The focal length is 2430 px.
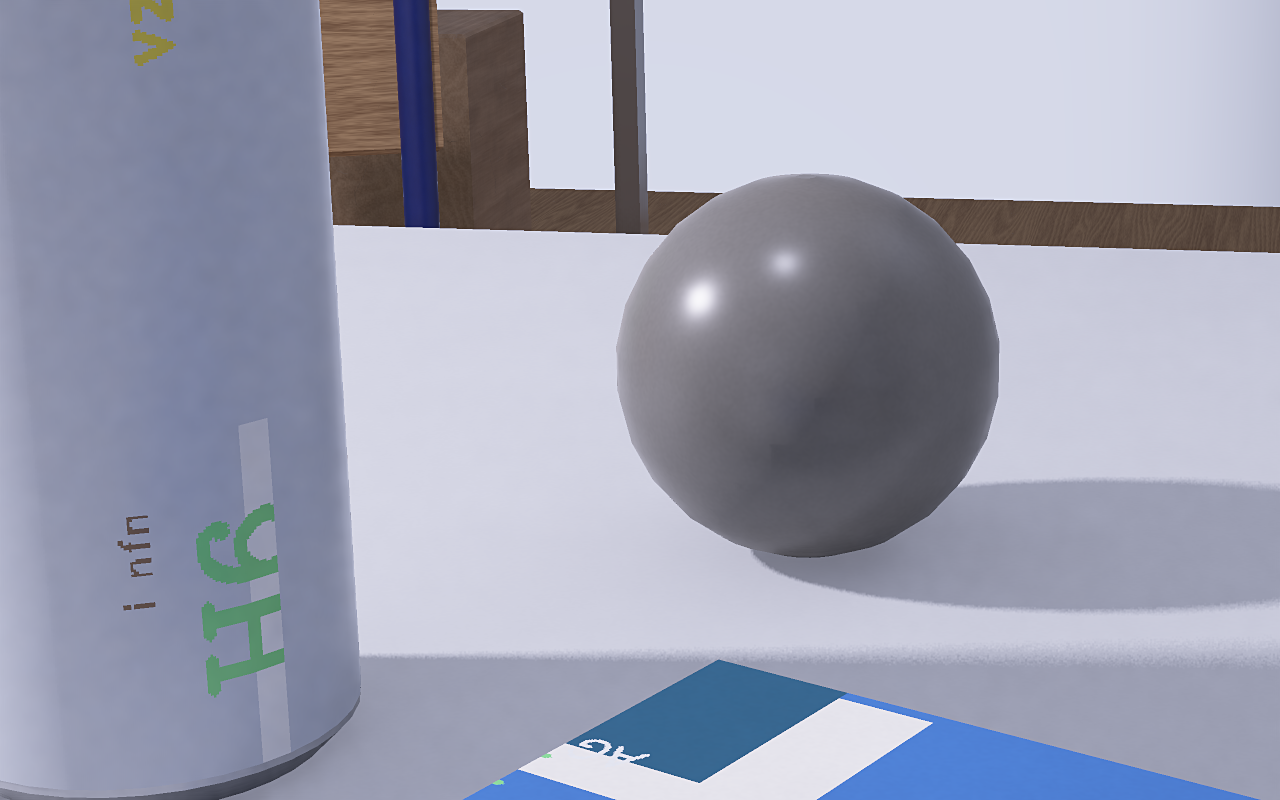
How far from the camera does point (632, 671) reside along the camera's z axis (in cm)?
32.4

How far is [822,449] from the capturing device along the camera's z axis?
0.335 m

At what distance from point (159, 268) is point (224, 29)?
2.7 cm

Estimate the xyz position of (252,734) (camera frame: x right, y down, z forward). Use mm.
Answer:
(-45, 39, 285)

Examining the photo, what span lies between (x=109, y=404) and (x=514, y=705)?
0.073 m

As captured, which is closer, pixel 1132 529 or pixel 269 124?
pixel 269 124

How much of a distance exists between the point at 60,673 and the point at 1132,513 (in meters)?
0.177

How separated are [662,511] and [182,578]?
12.4cm

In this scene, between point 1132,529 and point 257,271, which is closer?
point 257,271

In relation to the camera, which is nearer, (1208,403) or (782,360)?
(782,360)

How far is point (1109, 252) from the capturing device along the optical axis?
55.4cm

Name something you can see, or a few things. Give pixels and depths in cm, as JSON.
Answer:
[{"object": "ball", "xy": [808, 365], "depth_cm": 33.3}]

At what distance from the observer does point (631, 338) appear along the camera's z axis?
1.152 feet

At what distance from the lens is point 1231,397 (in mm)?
440

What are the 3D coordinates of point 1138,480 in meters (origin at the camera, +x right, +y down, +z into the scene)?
(0.081, 0.013, 0.396)

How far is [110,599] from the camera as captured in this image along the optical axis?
274mm

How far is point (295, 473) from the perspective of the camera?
283 millimetres

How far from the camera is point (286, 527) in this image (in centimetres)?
28.3
